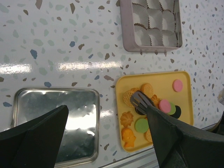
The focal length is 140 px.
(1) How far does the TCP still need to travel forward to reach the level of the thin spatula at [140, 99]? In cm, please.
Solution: About 14.2 cm.
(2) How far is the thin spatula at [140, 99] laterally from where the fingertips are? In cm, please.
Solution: Right: 8.3 cm.
